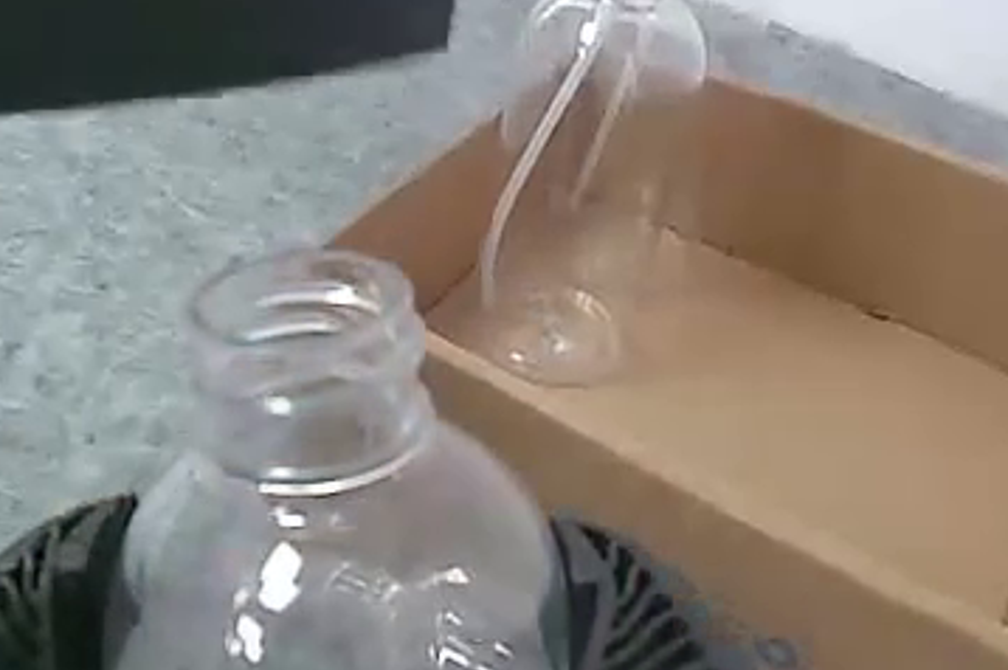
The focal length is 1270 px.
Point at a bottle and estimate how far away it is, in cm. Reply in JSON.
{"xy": [336, 629], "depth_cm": 10.9}
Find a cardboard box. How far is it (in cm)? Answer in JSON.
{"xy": [879, 440], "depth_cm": 31.3}
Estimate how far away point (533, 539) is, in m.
0.12
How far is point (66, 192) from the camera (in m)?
0.37
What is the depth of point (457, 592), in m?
0.11
